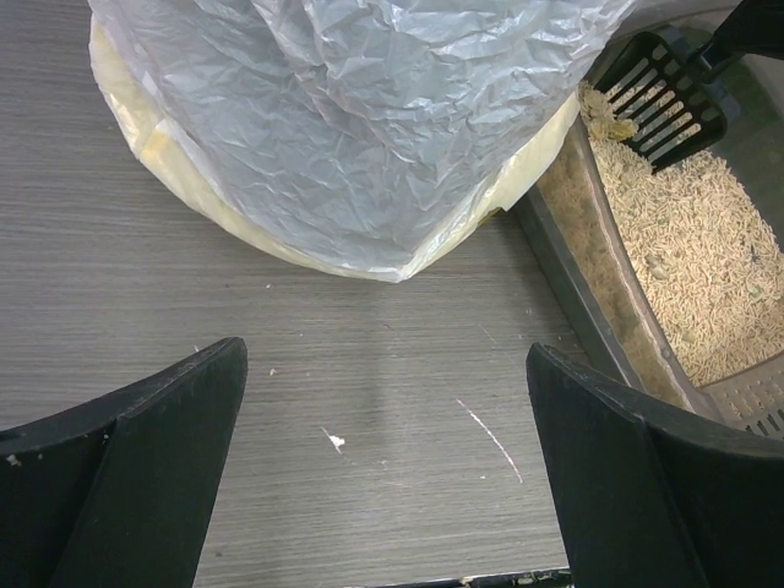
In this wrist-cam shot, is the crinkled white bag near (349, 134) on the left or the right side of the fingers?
Left.
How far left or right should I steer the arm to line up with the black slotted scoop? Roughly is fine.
Right 21 cm.
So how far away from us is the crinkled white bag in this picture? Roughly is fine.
Approx. 19 cm.
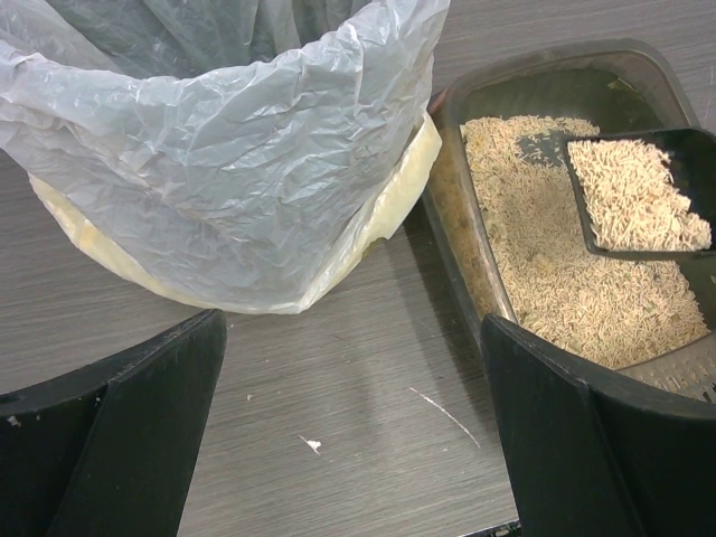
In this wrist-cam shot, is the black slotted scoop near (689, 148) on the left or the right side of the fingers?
Right.
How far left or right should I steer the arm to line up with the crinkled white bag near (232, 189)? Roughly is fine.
Left 5 cm.
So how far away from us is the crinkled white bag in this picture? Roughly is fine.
Approx. 18 cm.
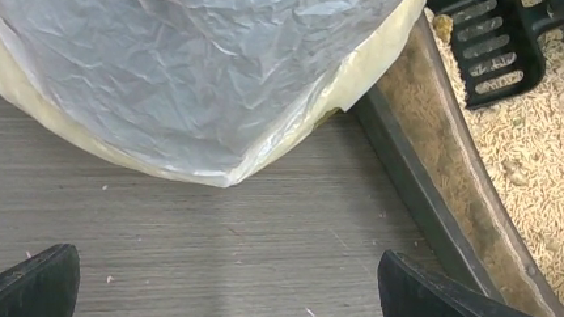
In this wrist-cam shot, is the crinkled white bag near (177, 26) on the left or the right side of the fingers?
Left.
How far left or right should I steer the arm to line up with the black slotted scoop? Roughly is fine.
Right 21 cm.
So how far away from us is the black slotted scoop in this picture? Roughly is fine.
Approx. 41 cm.
